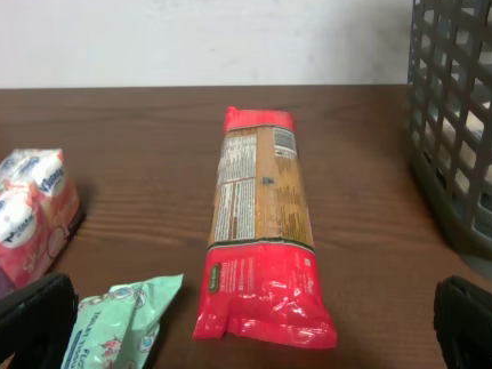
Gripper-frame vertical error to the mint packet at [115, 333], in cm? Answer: down by 10.5
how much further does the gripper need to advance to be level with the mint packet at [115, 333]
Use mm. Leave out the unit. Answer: 74
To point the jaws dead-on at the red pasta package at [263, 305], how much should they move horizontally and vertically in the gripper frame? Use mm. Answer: right by 7; down by 119
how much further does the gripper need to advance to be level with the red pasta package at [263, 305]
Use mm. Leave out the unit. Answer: 107
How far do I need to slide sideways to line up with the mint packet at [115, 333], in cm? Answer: left by 7.7
